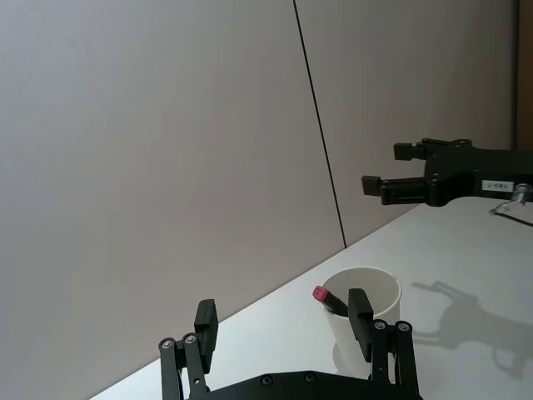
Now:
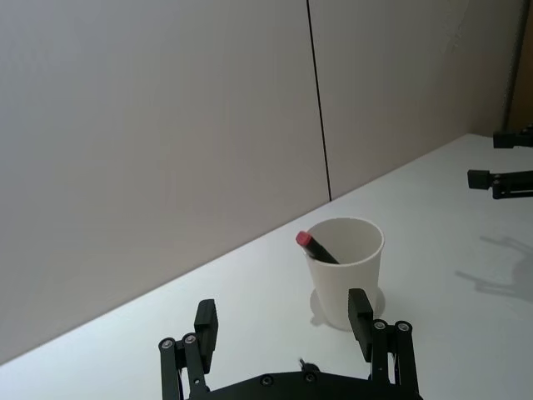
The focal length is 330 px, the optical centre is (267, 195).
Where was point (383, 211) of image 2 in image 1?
[399, 256]
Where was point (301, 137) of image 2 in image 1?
[311, 188]
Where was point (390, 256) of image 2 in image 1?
[410, 304]
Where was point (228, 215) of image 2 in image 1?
[244, 268]
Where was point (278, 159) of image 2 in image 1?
[291, 210]
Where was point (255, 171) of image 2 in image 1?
[268, 222]
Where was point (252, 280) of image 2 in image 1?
[271, 334]
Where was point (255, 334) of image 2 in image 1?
hidden
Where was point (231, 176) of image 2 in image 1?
[246, 229]
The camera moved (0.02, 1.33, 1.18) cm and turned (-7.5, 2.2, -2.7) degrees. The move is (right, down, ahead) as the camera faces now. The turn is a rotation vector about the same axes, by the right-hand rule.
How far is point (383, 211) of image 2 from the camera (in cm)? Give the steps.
Match in image 1: (399, 256)
Lens distortion: small
Without the rotation = (399, 256) rotated by (7.5, -2.2, 2.7) degrees = (381, 217)
Shift in y = 217 - 211 = 6 px, too small to triangulate
Estimated depth ≈ 61.0 cm
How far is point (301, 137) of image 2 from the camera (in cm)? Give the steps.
Match in image 1: (311, 188)
Lens distortion: small
Without the rotation = (311, 188) rotated by (7.5, -2.2, 2.7) degrees = (300, 146)
Shift in y = 146 - 137 = 9 px, too small to triangulate
Estimated depth ≈ 56.2 cm
